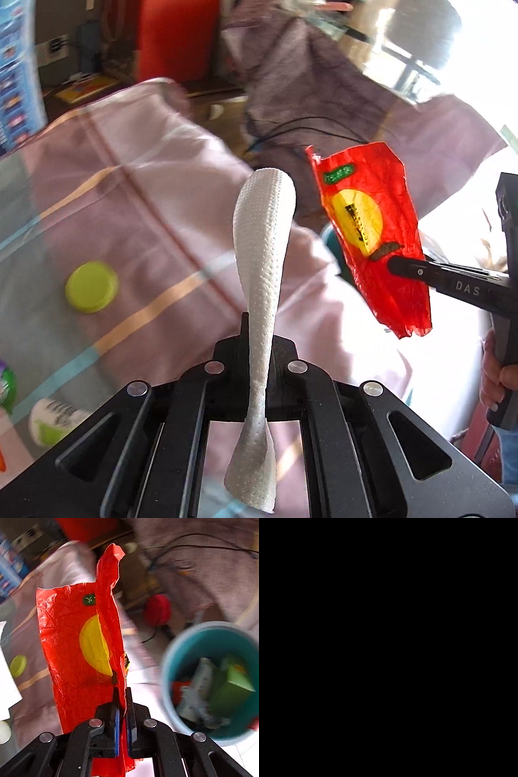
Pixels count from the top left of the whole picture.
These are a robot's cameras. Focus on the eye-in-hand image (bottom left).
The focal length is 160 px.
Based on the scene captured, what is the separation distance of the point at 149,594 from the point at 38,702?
2.230 feet

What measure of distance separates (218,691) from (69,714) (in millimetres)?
266

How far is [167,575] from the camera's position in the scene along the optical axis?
37.5cm

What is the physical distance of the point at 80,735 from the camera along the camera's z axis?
0.213 feet

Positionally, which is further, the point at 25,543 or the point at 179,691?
the point at 25,543

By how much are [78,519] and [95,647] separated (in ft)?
1.841

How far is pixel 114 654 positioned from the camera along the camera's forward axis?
10.3cm

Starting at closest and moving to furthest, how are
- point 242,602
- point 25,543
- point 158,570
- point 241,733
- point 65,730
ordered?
1. point 65,730
2. point 241,733
3. point 242,602
4. point 158,570
5. point 25,543

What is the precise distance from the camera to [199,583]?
0.993ft

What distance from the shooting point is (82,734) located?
0.214ft

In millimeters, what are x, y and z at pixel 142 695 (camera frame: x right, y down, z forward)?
(17, 64, 205)

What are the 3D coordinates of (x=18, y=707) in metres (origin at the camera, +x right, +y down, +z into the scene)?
(-0.231, 0.125, 0.254)

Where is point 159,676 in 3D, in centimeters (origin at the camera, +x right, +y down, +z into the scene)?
(5.2, 5.0, 26.8)

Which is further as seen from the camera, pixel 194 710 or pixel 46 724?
pixel 194 710

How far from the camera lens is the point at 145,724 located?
74 millimetres

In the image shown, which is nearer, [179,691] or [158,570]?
[179,691]

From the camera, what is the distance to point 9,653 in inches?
13.60

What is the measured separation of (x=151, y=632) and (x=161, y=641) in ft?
0.232

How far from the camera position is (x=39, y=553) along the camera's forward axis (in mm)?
687

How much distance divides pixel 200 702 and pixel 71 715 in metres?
0.302

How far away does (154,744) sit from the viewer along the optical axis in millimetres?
65

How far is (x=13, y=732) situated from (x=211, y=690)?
0.448 m

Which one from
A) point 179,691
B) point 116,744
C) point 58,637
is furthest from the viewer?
point 179,691
